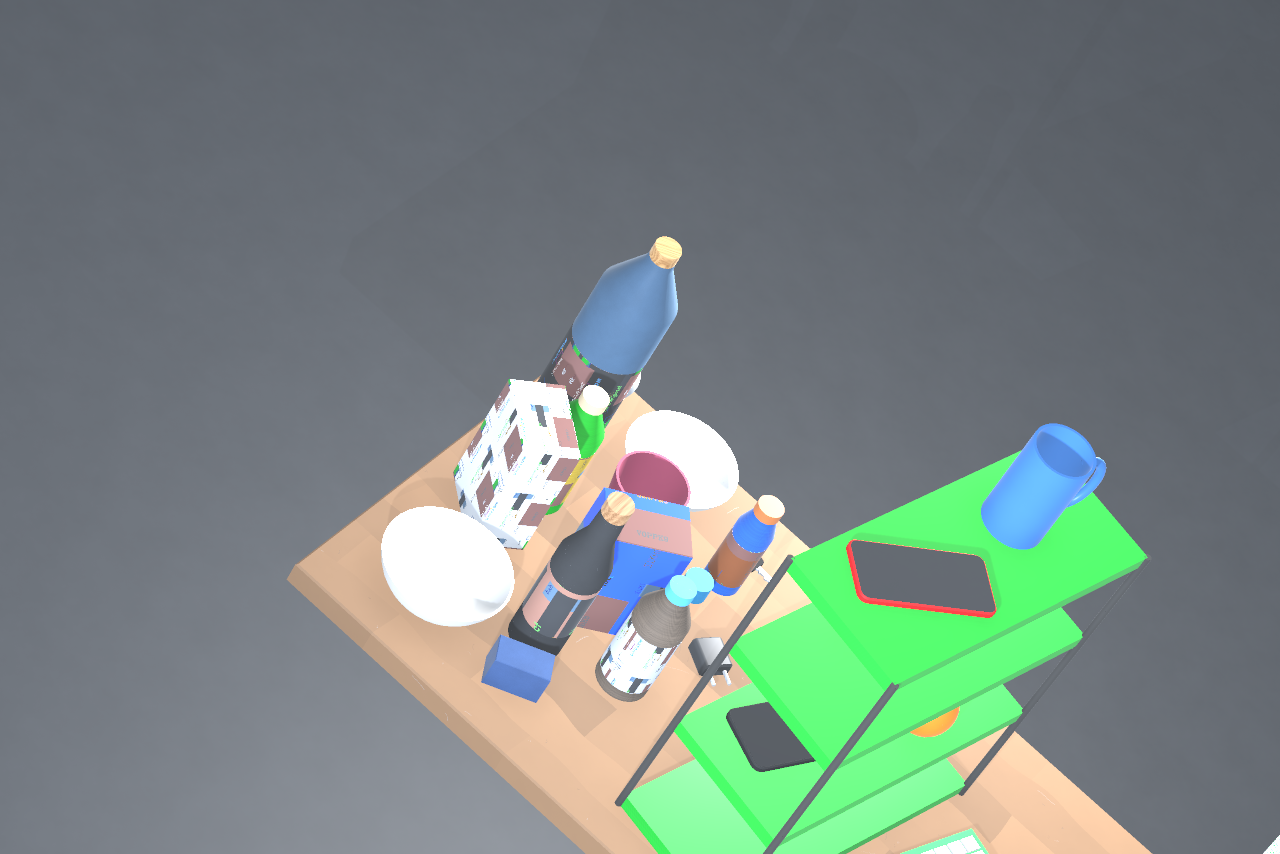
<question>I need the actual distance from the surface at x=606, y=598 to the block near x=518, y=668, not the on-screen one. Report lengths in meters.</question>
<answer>0.14 meters</answer>
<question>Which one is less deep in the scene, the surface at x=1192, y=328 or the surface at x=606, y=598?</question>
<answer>The surface at x=606, y=598</answer>
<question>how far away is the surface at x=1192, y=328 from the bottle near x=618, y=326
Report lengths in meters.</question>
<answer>2.11 meters</answer>
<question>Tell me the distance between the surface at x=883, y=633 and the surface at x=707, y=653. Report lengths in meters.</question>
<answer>0.49 meters</answer>
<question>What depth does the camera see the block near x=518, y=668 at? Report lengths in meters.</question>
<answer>4.56 meters</answer>
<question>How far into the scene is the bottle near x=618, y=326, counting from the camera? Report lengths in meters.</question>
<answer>4.66 meters</answer>
